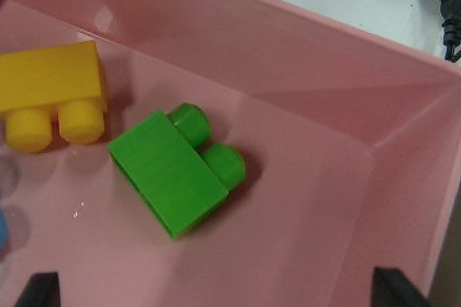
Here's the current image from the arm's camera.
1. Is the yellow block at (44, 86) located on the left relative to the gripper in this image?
yep
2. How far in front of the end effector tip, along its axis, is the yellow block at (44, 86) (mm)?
152 millimetres or so.
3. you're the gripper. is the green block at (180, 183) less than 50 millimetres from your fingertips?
nope
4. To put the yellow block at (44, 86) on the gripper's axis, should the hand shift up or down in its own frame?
Go up.
